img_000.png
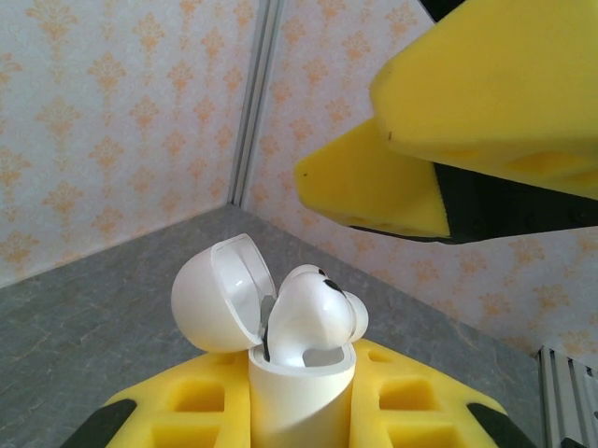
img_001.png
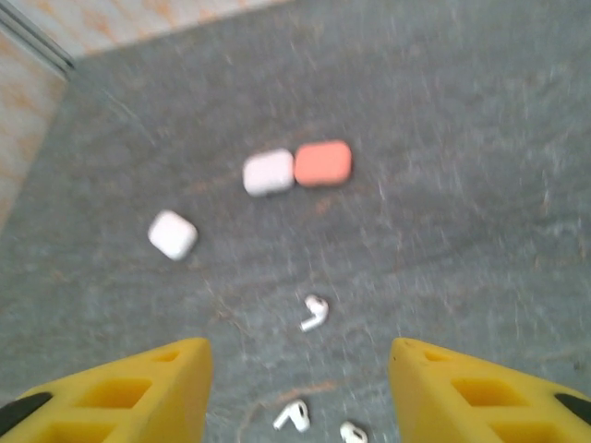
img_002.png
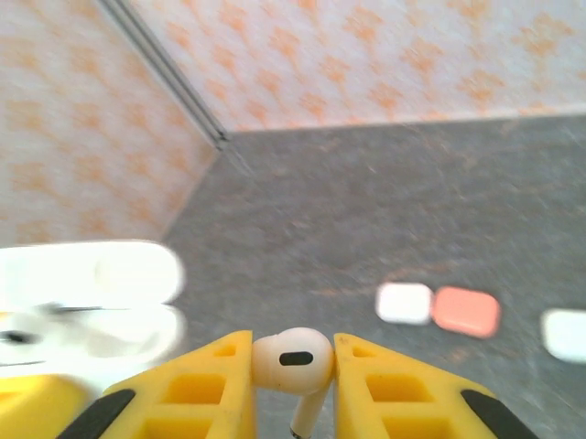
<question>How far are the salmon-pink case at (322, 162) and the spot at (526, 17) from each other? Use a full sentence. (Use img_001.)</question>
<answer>The spot at (526, 17) lies at a distance from the salmon-pink case at (322, 162) of about 25.8 cm.</answer>
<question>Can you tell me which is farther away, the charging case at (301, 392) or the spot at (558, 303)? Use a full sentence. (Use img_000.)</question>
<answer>Between the spot at (558, 303) and the charging case at (301, 392), the one that lies farther from the camera is the spot at (558, 303).</answer>
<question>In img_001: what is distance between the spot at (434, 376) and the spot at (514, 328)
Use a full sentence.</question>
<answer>The Euclidean distance from the spot at (434, 376) to the spot at (514, 328) measures 24.8 cm.</answer>
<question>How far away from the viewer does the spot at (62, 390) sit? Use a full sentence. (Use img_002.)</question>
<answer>Seen from the camera, the spot at (62, 390) lies at a depth of 10.3 cm.</answer>
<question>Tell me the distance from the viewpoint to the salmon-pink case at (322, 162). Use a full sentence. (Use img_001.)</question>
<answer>The estimated depth of the salmon-pink case at (322, 162) from the camera is 36.8 cm.</answer>
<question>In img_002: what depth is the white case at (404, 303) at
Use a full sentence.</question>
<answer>From where the picture was taken, the white case at (404, 303) is about 38.7 cm away.</answer>
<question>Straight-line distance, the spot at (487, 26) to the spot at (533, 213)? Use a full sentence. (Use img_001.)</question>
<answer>The distance of the spot at (487, 26) from the spot at (533, 213) is about 22.0 cm.</answer>
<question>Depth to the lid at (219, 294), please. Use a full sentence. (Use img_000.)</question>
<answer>The camera is separated from the lid at (219, 294) by 7.4 cm.</answer>
